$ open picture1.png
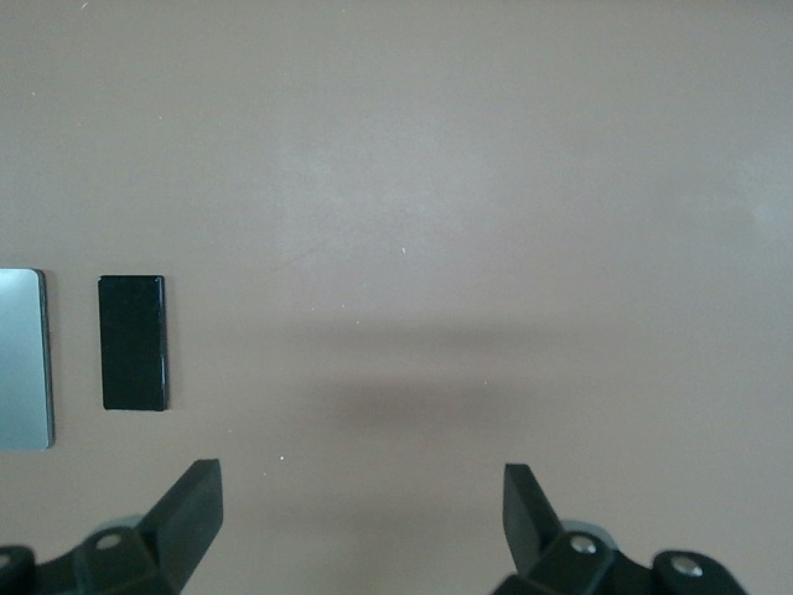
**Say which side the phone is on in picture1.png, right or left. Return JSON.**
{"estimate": "left"}

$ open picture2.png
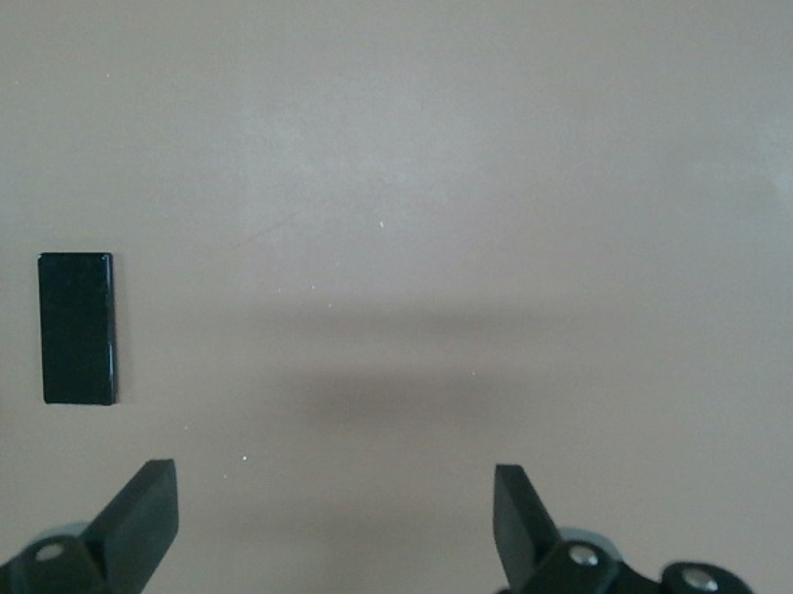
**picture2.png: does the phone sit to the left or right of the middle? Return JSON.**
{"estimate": "left"}

